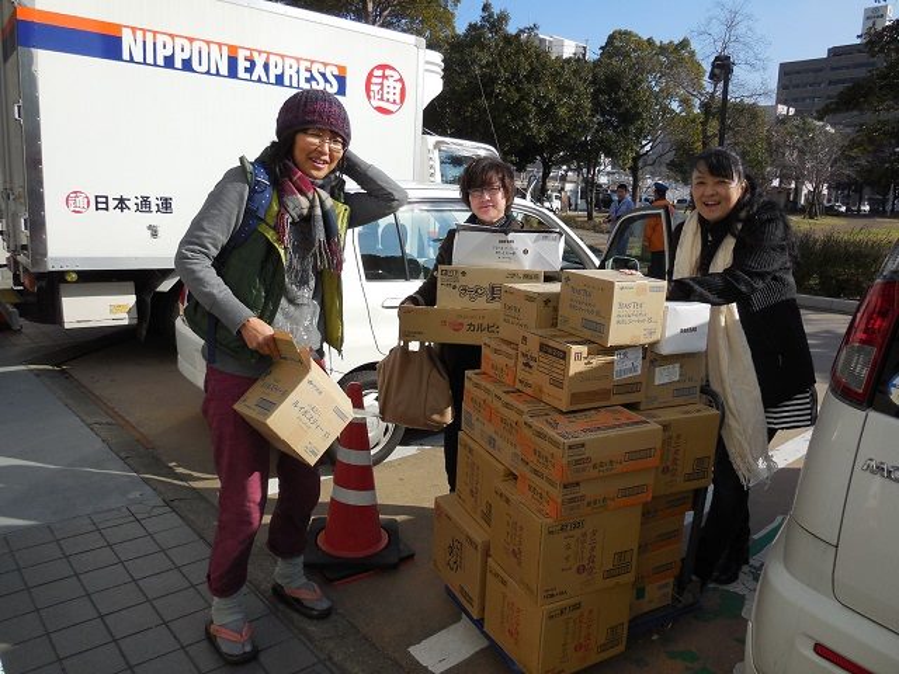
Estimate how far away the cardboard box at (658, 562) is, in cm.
260.4
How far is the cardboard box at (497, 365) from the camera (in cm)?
257.2
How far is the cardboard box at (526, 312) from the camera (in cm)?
249.4
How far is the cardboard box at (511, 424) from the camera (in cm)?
238.3
